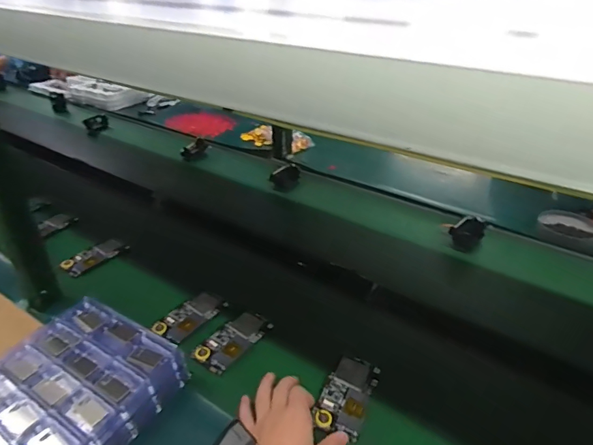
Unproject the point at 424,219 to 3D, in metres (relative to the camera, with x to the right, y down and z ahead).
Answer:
(0.266, -0.006, 0.934)

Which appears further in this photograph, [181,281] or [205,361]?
[181,281]

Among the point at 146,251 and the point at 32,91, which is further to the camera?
the point at 32,91

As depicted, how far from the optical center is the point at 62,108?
62.17 inches

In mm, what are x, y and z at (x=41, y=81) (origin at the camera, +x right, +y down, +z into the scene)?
(-1051, -578, 1798)

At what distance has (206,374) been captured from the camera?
0.63 meters

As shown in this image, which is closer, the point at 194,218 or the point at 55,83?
the point at 194,218

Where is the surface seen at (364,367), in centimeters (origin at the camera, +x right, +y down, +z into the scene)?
(9.6, 20.5, 63.2)

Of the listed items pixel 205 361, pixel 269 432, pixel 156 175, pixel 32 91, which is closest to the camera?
pixel 269 432

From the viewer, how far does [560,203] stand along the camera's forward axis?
94.8cm

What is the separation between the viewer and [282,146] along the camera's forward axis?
45.89 inches

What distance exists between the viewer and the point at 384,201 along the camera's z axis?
997 millimetres

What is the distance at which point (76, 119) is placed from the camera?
1.58 m

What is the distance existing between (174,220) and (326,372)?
777mm

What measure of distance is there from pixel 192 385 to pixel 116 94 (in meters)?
1.27

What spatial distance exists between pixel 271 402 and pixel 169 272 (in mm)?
826

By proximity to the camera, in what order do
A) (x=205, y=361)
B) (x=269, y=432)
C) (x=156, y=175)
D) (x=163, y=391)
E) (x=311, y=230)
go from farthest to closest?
1. (x=311, y=230)
2. (x=156, y=175)
3. (x=205, y=361)
4. (x=163, y=391)
5. (x=269, y=432)

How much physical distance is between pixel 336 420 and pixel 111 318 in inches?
13.53

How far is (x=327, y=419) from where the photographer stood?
56.1 cm

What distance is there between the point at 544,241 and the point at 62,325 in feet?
2.88

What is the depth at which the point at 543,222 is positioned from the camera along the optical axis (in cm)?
91.8

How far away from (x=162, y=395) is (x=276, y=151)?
753 millimetres

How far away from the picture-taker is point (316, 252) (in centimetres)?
140.9
